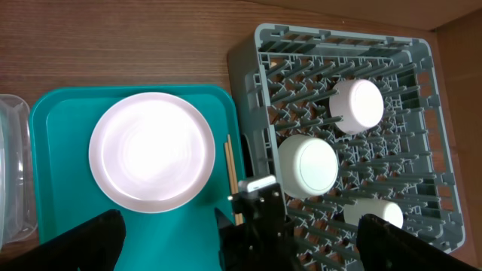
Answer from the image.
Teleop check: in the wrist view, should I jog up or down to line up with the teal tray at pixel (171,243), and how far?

25.5 cm down

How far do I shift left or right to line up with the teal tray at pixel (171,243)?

11.3 cm to the left

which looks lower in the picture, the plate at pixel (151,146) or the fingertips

the fingertips

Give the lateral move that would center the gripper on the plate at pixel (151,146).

14.4 cm to the left

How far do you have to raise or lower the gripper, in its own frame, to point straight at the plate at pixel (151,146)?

11.5 cm down

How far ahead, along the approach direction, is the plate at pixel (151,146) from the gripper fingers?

27.3 cm

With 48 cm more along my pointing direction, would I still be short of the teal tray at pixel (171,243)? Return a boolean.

false

